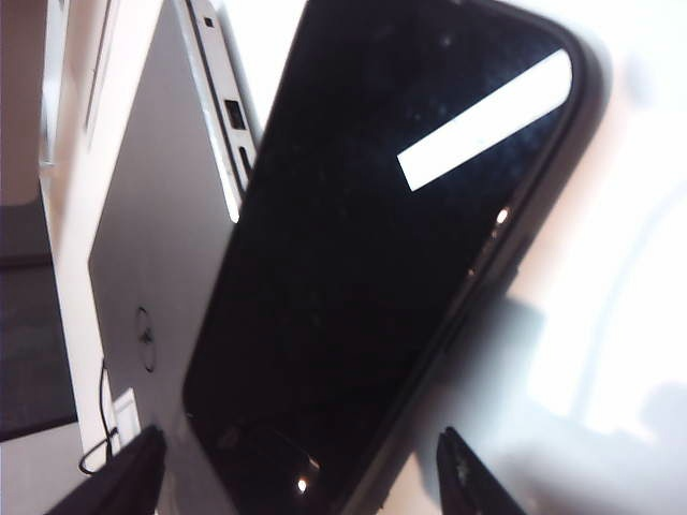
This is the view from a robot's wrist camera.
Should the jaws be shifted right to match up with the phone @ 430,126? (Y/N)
Y

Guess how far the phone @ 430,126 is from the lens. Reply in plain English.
Approximately 4.1 in.

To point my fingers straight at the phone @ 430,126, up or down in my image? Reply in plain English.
The gripper should go up.

